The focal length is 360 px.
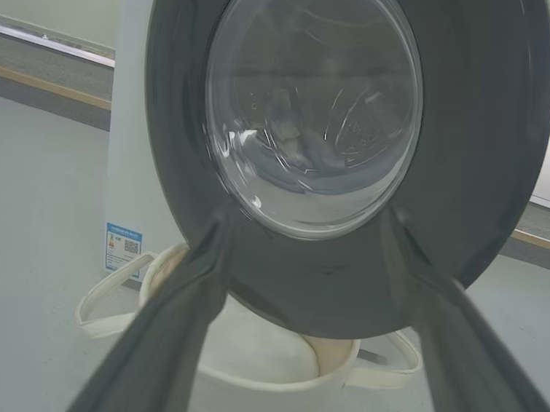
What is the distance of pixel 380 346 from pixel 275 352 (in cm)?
21.9

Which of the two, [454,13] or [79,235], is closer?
[454,13]

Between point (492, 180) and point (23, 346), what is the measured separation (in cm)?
71.9

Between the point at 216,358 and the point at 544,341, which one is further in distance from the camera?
the point at 544,341

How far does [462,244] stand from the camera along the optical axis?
0.254m

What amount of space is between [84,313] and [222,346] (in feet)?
0.669

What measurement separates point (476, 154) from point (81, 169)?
3.699 ft

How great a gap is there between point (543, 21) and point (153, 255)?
57.2 cm

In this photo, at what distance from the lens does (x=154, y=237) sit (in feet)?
2.265

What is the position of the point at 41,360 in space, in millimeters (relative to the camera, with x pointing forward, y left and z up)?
(617, 363, -241)

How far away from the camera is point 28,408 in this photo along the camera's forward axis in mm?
554

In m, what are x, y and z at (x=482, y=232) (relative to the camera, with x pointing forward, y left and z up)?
(0.247, -0.150, -0.020)

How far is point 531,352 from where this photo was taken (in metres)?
0.879

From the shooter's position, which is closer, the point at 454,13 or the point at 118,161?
the point at 454,13

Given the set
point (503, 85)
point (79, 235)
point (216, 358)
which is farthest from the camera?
point (79, 235)

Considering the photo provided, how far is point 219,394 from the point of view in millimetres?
431

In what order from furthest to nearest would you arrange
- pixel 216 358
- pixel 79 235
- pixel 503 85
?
pixel 79 235 → pixel 216 358 → pixel 503 85

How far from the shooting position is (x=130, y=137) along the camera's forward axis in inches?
23.37

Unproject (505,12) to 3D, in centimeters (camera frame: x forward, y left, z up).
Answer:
(20.7, -14.9, 12.6)

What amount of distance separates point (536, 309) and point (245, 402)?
1.053 m

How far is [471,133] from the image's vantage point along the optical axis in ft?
0.814

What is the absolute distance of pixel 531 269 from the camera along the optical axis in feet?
4.121

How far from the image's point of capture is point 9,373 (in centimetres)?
58.9
